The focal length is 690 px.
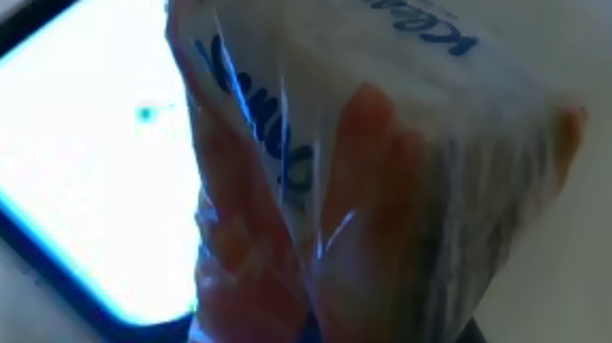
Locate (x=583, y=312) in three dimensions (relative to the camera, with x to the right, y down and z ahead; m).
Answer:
(0.106, 0.054, 0.260)

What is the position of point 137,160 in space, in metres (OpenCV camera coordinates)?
(-0.034, -0.002, 0.147)

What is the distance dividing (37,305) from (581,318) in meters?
0.202

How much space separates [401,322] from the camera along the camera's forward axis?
0.233 feet

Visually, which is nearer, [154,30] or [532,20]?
[154,30]

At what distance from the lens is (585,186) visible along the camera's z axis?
219mm

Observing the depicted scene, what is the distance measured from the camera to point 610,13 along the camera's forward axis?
0.581 ft

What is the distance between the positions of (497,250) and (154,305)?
0.092 metres

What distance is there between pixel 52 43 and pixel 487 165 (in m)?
0.100

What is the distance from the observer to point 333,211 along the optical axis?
0.074 metres

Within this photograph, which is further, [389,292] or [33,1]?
[33,1]

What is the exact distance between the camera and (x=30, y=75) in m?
0.138

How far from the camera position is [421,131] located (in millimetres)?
65

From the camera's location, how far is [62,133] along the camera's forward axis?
140 millimetres

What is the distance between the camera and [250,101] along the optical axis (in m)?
0.083

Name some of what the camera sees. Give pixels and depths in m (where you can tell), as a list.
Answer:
- lit window (56,137)
- orange packet (357,137): 0.069 m

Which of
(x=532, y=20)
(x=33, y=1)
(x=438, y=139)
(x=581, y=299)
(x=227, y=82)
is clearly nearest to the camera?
(x=438, y=139)
